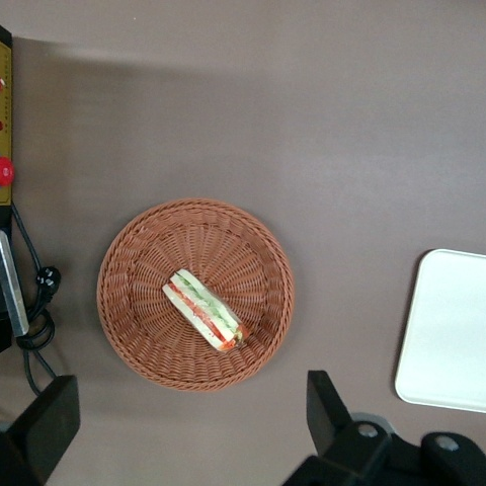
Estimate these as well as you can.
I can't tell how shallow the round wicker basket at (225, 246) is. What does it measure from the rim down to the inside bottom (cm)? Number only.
4.6
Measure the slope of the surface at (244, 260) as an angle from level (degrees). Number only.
4
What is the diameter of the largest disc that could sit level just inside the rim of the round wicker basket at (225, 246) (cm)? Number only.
27.6
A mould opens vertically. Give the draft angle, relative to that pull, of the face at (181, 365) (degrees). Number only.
40
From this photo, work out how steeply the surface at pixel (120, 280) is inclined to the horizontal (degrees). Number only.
54
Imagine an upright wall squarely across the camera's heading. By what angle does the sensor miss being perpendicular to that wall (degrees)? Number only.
6
